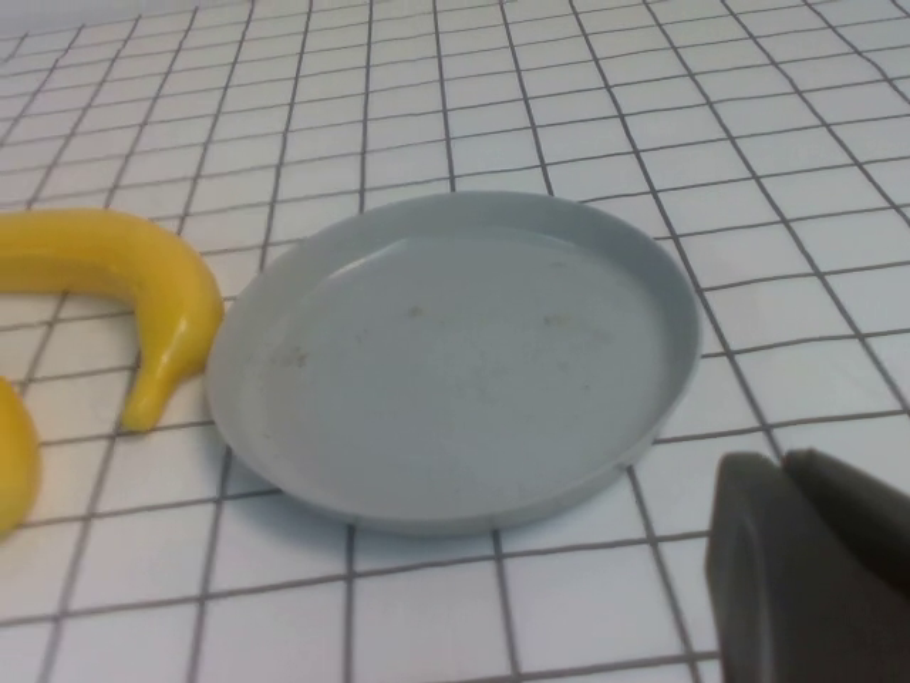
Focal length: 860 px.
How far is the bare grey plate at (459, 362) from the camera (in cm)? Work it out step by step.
Real size ≈ 18.3 cm
Opposite edges: (209, 362), (696, 362)
Apparent size = 696 − 209 = 487 px
Depth = focal length × real size ÷ apparent size = 860 × 18.3 ÷ 487 = 32.3 cm
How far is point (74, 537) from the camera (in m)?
0.309
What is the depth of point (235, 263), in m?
0.419
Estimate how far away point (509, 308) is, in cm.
36.1
